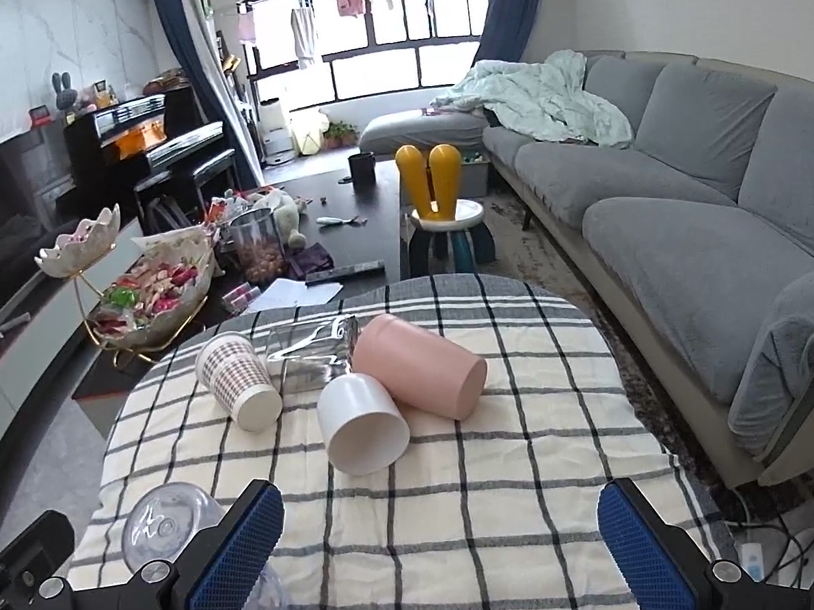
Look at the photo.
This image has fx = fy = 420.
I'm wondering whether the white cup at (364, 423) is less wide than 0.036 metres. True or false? false
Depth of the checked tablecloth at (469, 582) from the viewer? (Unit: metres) 0.266 metres
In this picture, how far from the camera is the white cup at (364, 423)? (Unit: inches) 12.4 inches
